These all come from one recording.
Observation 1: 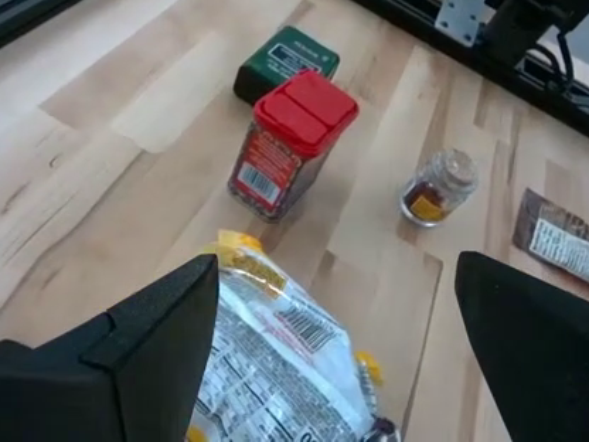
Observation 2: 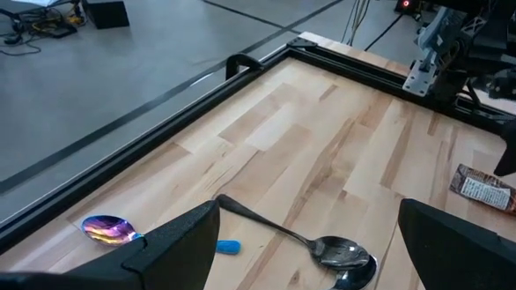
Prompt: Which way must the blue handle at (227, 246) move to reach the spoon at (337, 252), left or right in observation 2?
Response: right

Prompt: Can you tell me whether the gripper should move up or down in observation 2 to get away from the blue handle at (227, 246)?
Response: up

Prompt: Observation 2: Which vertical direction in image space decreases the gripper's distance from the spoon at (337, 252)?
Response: down

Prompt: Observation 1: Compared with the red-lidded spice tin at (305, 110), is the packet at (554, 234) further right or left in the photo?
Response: right

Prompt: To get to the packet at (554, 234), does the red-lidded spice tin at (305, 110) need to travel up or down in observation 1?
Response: down

